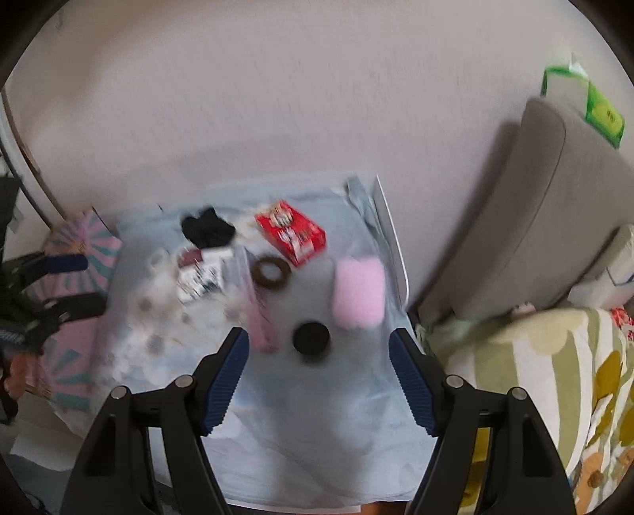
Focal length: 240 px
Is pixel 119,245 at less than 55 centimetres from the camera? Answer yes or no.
Yes.

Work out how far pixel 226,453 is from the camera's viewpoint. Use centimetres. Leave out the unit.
16.4

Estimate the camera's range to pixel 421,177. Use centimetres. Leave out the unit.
29.9

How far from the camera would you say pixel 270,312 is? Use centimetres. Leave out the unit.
24.1

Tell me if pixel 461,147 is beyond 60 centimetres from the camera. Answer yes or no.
No.

